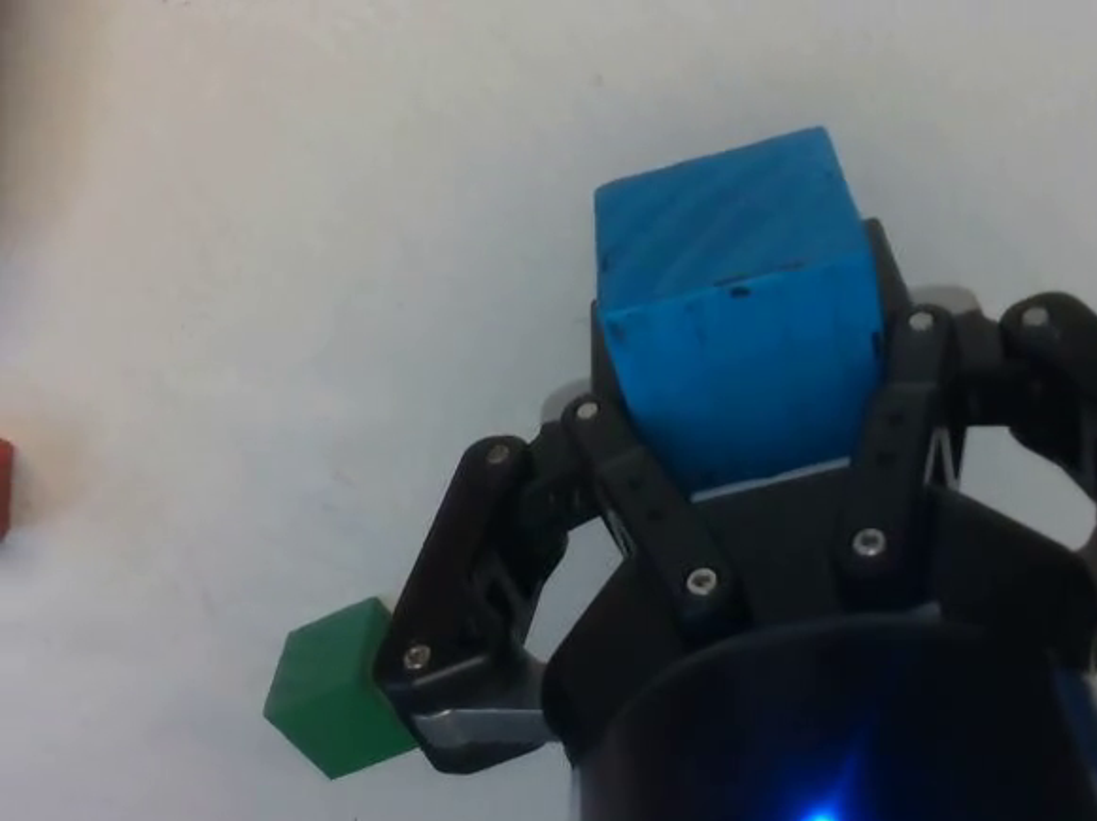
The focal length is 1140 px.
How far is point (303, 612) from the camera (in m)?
0.52
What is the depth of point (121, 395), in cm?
45.2
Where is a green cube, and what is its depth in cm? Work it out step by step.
Pixel: (337, 701)
Edges: (312, 623), (364, 766)
Size in pixels = √((364 - 312)² + (766 - 623)²) = 152 px
Physical size ≈ 6.8 cm
Depth = focal length × physical size / size in pixels = 1140 × 6.8 / 152 = 51.0 cm
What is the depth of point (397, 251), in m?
0.41
